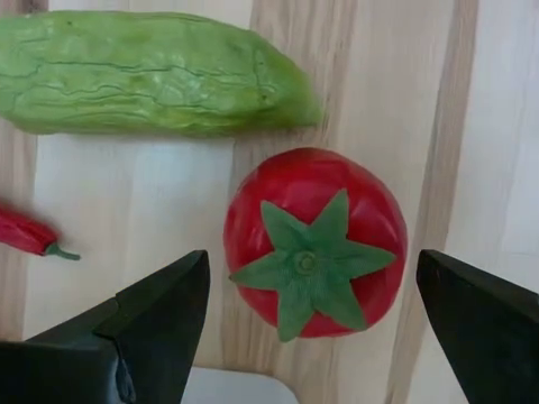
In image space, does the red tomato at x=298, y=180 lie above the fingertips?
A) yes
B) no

A) yes

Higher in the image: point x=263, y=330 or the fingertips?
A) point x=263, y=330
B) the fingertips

B) the fingertips

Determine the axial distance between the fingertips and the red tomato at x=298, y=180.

0.5 in

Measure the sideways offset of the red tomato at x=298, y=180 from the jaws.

0.2 in to the left

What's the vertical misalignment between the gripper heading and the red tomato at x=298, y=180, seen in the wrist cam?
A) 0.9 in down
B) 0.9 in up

B) 0.9 in up

